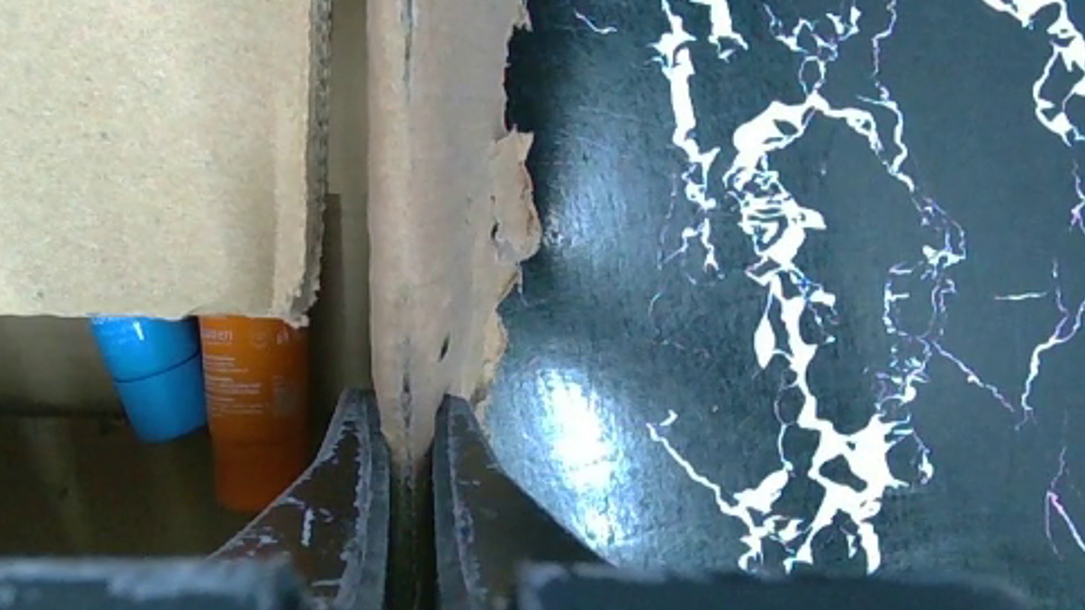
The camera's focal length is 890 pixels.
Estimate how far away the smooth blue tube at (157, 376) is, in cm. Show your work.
True size ~ 2.5 cm
Opposite edges: (116, 380), (201, 373)
Size in pixels = sqrt((201 - 116)**2 + (380 - 373)**2) = 85 px
Distance from the camera = focal length * true size / size in pixels = 890 * 2.5 / 85 = 26.2 cm
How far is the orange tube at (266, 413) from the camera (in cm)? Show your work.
True size ~ 2.8 cm
Opposite edges: (207, 415), (304, 413)
Size in pixels = sqrt((304 - 207)**2 + (415 - 413)**2) = 97 px
Distance from the camera = focal length * true size / size in pixels = 890 * 2.8 / 97 = 25.7 cm
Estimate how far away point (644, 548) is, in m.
0.309
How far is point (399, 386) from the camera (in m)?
0.116
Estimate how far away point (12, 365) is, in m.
0.297
